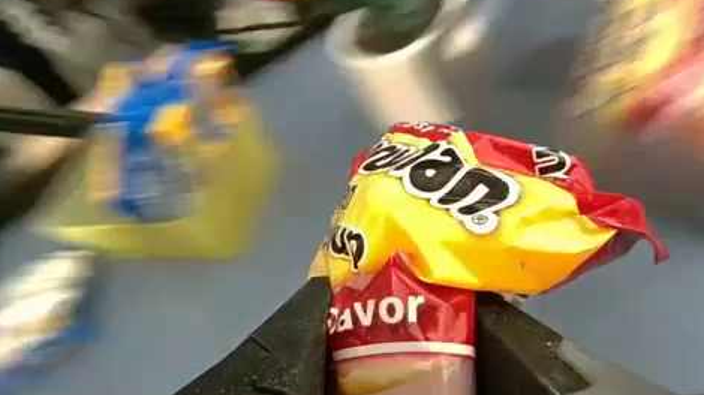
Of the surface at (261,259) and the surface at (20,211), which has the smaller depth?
the surface at (261,259)
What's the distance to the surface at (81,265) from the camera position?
44.7 cm
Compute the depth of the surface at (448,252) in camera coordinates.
8.5 cm
